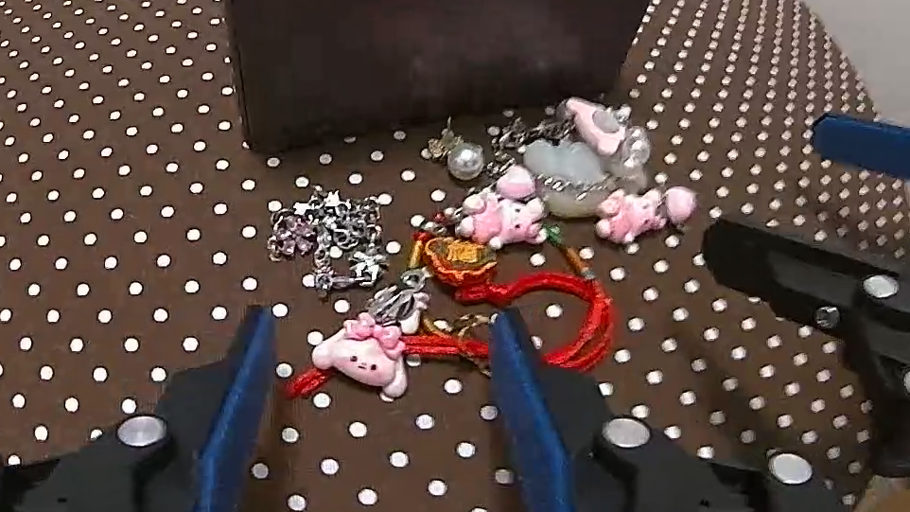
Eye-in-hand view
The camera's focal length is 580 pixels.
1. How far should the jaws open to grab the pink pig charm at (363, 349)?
2 cm
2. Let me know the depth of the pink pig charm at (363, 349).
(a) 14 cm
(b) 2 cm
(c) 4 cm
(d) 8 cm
a
